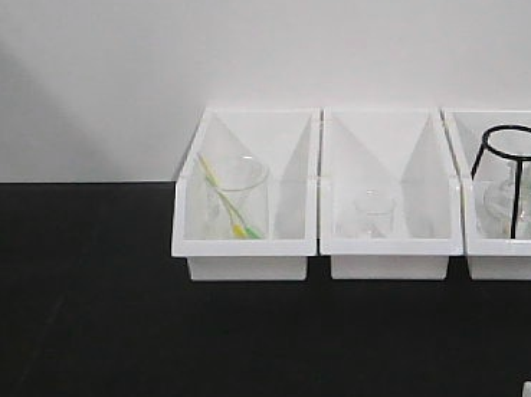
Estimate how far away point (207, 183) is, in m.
0.817
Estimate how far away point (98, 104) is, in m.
0.937
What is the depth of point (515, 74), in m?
0.919
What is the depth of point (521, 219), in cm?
87.5
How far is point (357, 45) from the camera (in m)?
0.909
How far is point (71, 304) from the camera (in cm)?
77.2
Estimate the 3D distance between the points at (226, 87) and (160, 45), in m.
0.099
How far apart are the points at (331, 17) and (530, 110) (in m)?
0.290
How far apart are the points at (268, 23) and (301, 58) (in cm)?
6.2
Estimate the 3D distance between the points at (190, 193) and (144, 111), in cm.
20.2
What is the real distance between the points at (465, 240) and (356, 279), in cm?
13.2
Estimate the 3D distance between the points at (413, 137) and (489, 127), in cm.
10.1
